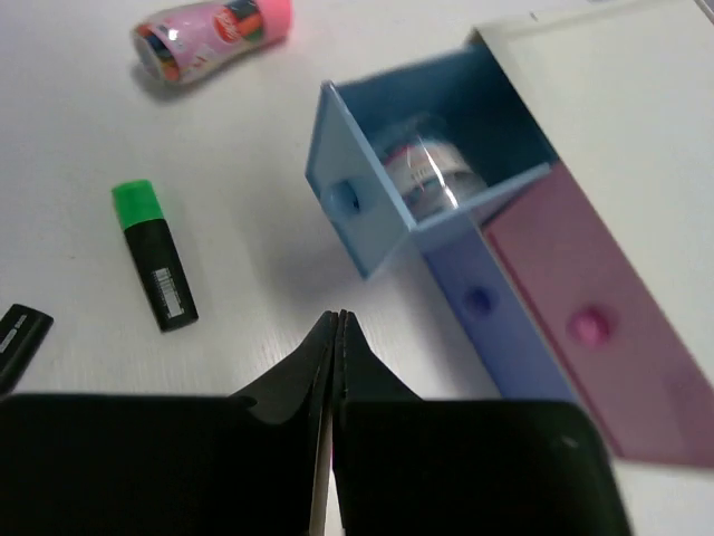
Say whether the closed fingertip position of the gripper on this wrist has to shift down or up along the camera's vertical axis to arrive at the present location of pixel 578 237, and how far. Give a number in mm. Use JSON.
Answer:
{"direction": "up", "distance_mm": 34}

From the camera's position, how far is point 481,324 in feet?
1.012

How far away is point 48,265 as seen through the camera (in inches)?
11.01

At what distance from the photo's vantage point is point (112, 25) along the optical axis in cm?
35.0

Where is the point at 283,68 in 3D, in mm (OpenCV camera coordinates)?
(-63, -178, 375)

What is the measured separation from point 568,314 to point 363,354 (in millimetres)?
165

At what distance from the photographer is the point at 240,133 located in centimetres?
34.4

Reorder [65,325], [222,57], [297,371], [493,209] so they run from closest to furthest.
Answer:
[297,371], [493,209], [65,325], [222,57]

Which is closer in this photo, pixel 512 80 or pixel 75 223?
pixel 512 80

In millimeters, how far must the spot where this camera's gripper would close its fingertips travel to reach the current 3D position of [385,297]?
179

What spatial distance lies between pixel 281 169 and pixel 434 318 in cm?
16.5

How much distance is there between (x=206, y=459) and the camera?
1.23 inches

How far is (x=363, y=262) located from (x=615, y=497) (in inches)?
7.93

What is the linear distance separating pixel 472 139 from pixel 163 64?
22.5cm

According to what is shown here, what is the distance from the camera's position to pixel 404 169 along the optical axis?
202mm

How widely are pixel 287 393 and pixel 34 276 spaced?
276 mm

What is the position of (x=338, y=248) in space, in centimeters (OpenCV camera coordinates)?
(-1.4, -2.0, 33.1)

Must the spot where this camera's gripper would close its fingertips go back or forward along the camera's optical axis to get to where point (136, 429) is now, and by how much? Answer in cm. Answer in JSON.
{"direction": "back", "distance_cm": 11.7}

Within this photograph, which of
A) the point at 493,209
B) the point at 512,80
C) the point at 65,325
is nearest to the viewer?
the point at 512,80

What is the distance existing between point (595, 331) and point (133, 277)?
277mm

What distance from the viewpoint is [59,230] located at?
28.8 cm

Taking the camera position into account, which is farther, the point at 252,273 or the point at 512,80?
the point at 252,273

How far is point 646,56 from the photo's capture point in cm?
23.4

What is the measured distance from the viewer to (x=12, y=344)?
25.0cm

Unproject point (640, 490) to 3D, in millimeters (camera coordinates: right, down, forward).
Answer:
(212, 161, 322)

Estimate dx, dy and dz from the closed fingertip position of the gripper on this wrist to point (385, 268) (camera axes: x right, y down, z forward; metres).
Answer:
(0.021, -0.020, 0.080)
